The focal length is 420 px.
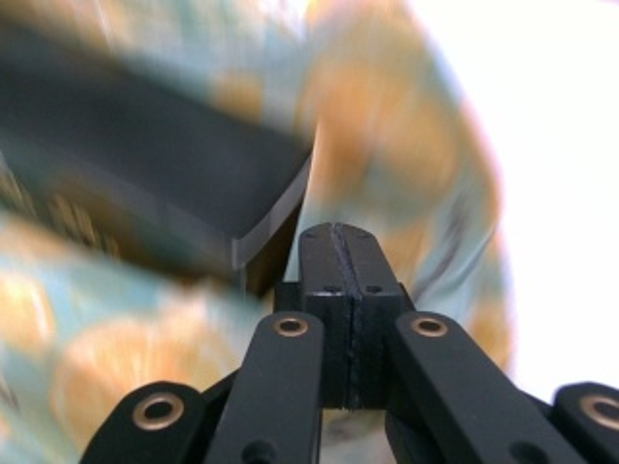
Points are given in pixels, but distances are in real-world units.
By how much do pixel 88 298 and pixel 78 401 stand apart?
1.03 inches

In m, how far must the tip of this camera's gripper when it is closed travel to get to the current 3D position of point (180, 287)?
0.043

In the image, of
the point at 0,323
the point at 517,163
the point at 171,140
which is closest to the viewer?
the point at 0,323

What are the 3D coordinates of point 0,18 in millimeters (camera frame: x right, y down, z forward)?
(-114, -79, 151)

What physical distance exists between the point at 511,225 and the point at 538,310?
4.3 centimetres

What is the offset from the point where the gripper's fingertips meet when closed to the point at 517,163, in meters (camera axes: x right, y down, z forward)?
(0.103, -0.044, 0.109)

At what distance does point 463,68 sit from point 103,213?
0.239 metres

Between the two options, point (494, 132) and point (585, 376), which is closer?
point (585, 376)

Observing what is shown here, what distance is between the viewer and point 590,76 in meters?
0.280

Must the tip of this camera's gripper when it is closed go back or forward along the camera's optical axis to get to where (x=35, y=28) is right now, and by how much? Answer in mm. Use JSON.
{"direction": "forward", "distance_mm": 38}

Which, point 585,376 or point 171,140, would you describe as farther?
point 585,376

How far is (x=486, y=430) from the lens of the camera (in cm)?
5.0

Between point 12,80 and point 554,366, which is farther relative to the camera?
point 554,366

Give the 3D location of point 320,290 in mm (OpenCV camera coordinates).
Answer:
(2, 11, 78)

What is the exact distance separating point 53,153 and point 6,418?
7.3cm

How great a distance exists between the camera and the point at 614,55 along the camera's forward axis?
300mm

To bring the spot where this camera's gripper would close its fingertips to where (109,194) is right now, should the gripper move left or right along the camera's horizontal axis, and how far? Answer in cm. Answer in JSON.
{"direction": "left", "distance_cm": 6.1}

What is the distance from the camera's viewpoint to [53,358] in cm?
10.5

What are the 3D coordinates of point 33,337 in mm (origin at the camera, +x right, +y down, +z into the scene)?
(-71, 27, 105)

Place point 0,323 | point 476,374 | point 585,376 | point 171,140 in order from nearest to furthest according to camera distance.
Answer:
1. point 476,374
2. point 0,323
3. point 171,140
4. point 585,376

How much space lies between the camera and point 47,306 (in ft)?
0.355

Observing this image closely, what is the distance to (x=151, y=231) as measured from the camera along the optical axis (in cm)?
11.3

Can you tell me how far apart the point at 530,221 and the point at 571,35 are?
0.649ft

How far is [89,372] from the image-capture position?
0.104 meters

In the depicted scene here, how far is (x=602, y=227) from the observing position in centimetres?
20.3

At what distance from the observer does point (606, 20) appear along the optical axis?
0.332 m

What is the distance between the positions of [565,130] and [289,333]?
0.242 metres
